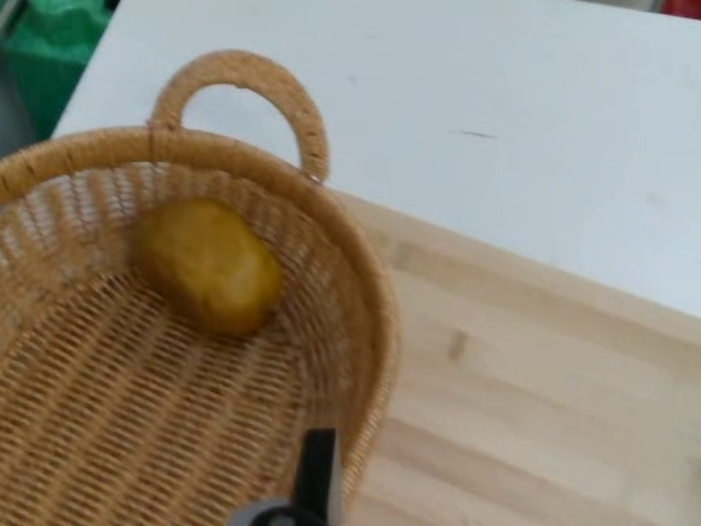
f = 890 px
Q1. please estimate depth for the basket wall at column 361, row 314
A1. 48 centimetres

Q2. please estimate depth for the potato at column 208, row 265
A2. 48 centimetres

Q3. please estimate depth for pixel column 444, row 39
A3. 71 centimetres

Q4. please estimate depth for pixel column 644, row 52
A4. 71 centimetres

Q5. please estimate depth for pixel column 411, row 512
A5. 47 centimetres

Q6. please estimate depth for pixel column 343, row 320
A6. 51 centimetres

